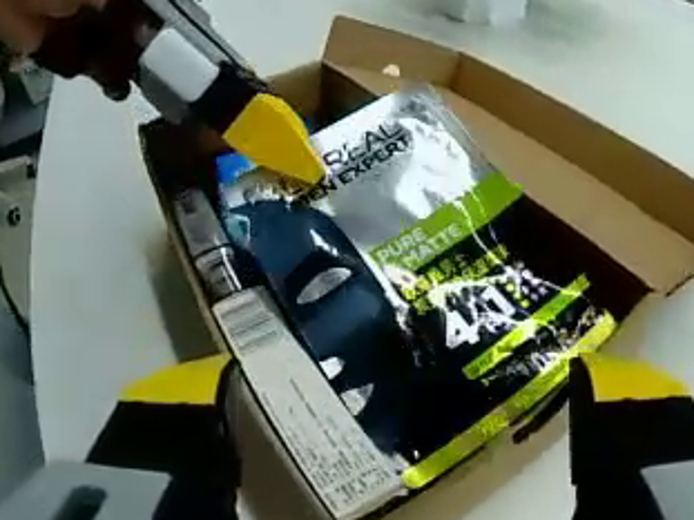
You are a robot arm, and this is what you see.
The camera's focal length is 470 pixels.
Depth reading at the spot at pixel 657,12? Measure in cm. 64.0 cm
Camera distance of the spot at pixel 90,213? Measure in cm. 38.1 cm
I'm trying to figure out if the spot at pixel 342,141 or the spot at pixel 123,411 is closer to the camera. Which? the spot at pixel 123,411
